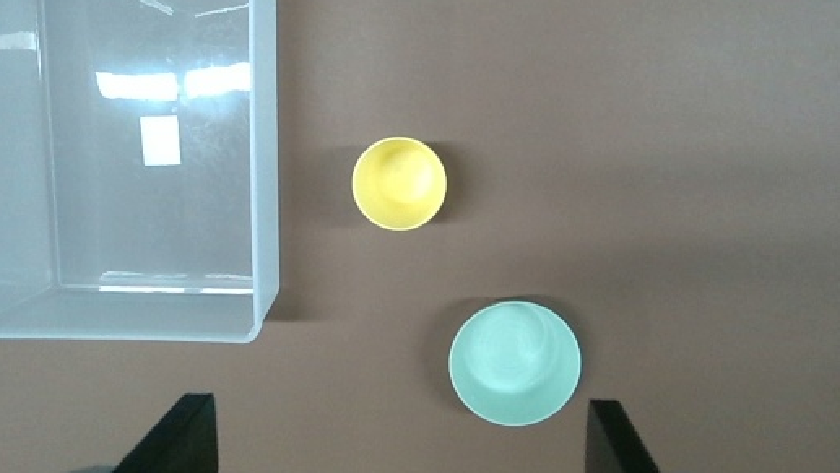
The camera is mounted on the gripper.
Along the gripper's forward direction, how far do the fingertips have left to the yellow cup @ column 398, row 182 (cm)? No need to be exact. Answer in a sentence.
Only counting the approach direction, the yellow cup @ column 398, row 182 is forward of the fingertip plane by 43 centimetres.

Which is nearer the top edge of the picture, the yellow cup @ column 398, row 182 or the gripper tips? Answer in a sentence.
The yellow cup @ column 398, row 182 is nearer the top of the picture than the gripper tips.

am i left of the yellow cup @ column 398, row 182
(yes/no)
no

